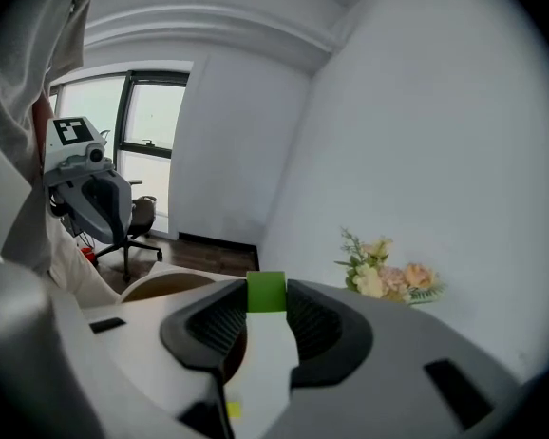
How far off is pixel column 141, row 250 from whoever took this picture, in cm? A rough figure will do.
111

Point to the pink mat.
Not in the image

Check whether the camera can see a small bright-green toy block.
Yes

